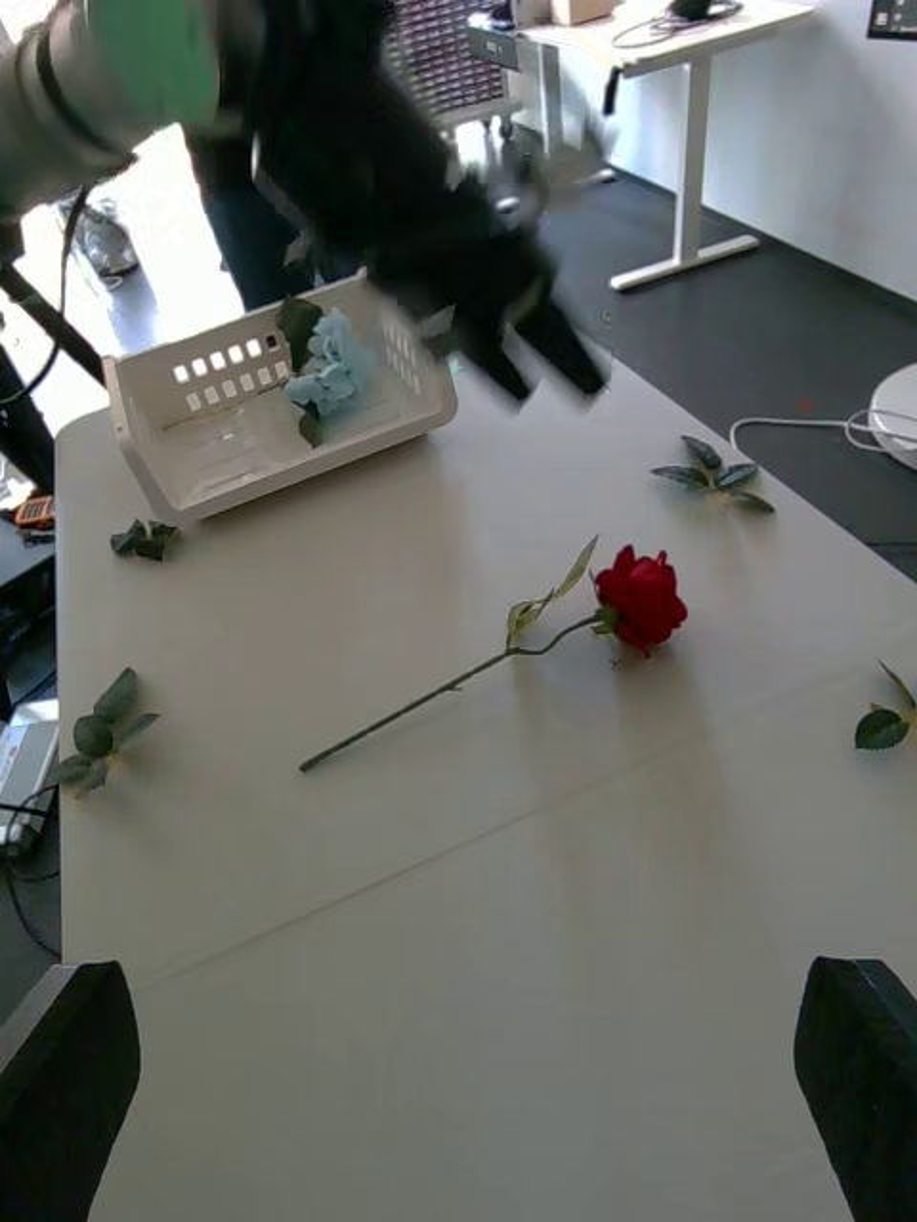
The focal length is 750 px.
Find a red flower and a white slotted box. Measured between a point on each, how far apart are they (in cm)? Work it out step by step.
Red flower: at (644, 600), depth ≈ 58.3 cm
White slotted box: at (220, 417), depth ≈ 100.2 cm
Difference across the image ≈ 52.2 cm
Depth difference = 100.2 − 58.3 = 41.9 cm
Straight-line distance = √(difference across the image² + depth difference²) = √(52.2² + 41.9²) = 66.9 cm
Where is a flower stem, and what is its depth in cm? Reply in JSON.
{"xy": [514, 652], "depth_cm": 64.7}
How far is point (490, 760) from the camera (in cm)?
57.9
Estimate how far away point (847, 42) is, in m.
2.19
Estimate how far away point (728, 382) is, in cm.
223.5
